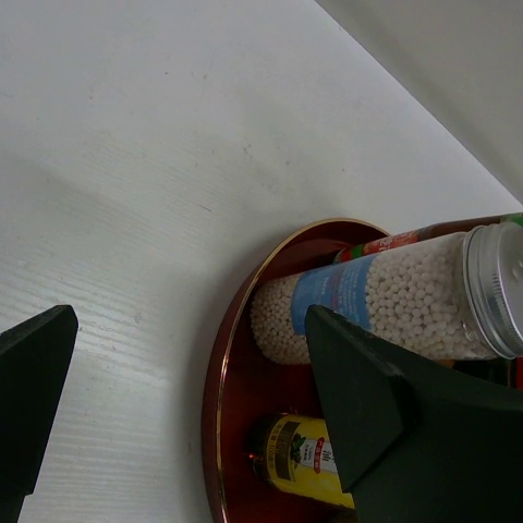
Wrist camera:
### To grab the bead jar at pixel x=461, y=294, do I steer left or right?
right

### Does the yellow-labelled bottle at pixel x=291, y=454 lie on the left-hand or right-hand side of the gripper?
right

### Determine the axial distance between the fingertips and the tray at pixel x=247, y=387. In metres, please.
0.030

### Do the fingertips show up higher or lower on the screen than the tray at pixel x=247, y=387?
higher

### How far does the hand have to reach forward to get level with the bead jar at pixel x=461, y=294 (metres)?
0.019

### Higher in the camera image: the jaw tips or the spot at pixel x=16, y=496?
the jaw tips

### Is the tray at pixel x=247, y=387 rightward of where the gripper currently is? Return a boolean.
true

